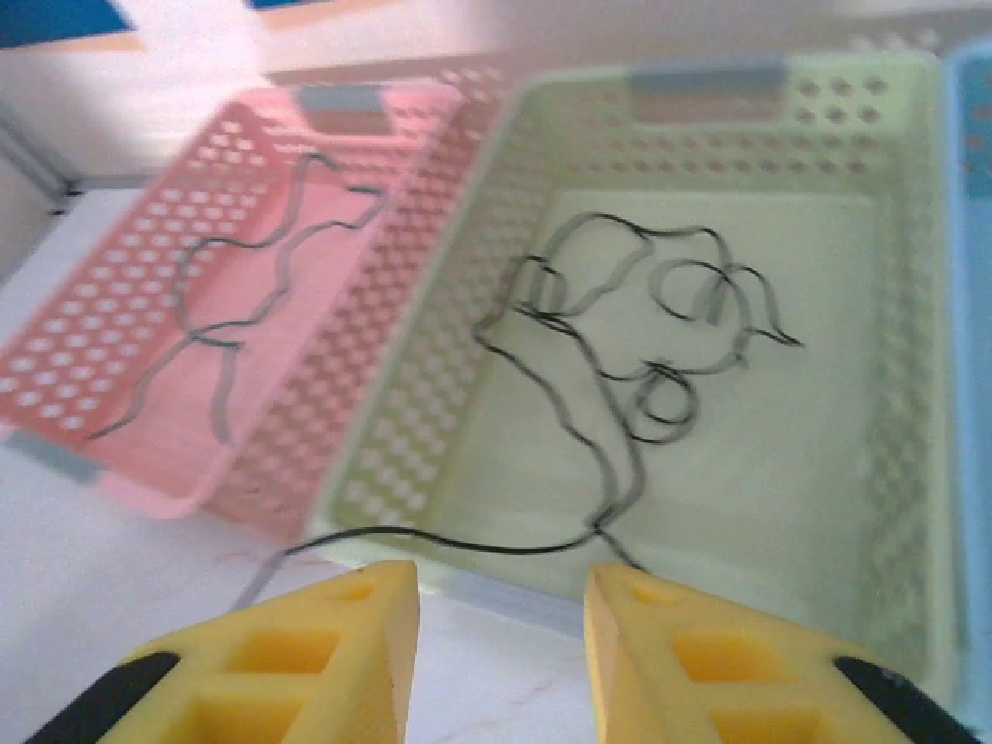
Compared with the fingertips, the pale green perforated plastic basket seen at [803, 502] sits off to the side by 0.132 meters to the right.
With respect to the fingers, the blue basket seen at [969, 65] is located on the right.
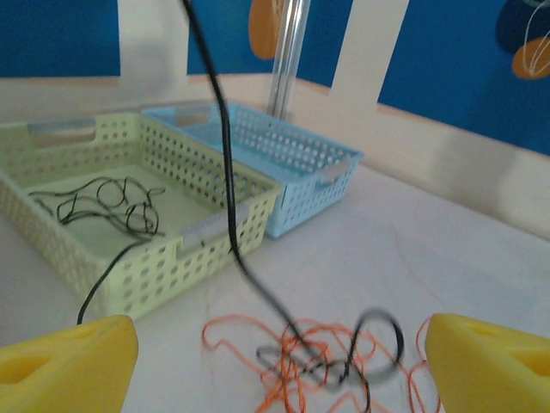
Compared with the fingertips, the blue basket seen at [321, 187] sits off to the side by 0.058 meters to the right.
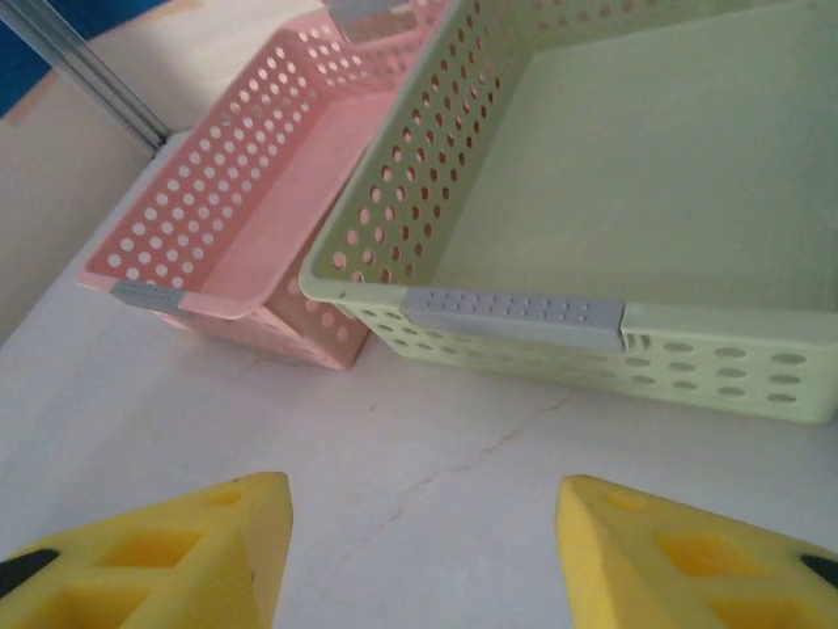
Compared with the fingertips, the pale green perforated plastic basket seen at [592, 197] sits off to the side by 0.094 meters to the right.
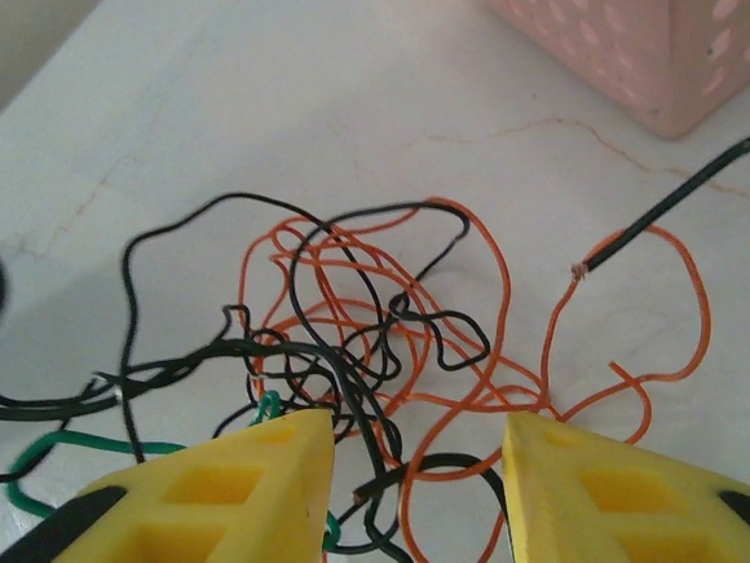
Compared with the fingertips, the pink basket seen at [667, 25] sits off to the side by 0.054 meters to the right.
